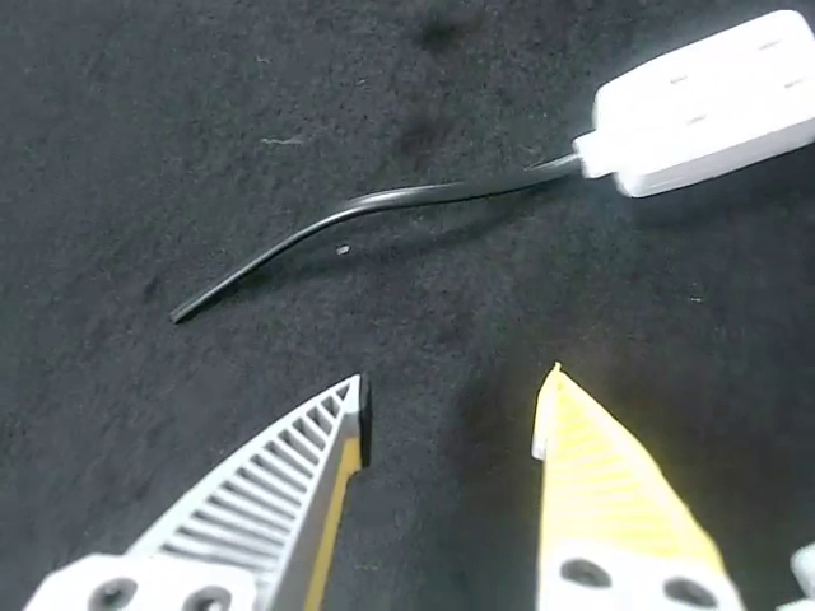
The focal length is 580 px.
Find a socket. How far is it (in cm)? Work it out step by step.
Pixel: (713, 103)
Edges: (678, 48), (723, 174)
Span in the image = sqrt((723 - 678)**2 + (174 - 48)**2) = 134 px
Actual span ~ 3.4 cm
Distance = focal length * actual span / span in the image = 580 * 3.4 / 134 = 14.7 cm
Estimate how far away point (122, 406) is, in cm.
18.2
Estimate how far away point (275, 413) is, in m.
0.169
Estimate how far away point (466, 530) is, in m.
0.149
